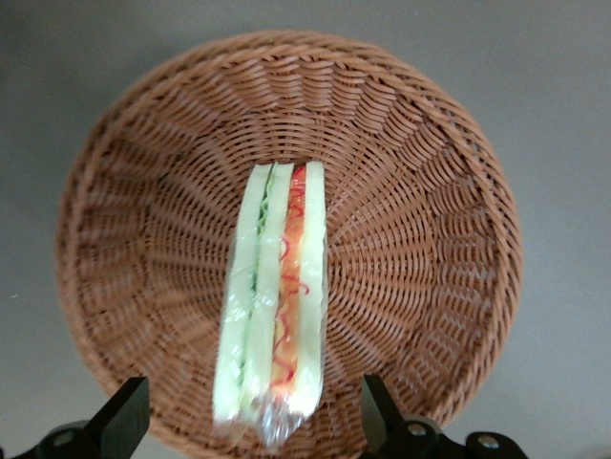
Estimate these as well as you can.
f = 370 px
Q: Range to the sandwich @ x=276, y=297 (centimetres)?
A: 18.4 cm
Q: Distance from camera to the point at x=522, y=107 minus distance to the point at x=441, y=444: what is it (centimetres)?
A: 16.5 cm
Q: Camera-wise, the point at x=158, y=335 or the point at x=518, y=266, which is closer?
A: The point at x=518, y=266
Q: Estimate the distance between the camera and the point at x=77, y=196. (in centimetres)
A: 22.3 cm
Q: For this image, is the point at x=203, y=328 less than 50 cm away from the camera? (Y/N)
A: Y
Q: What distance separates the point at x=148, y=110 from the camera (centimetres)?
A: 21.8 cm
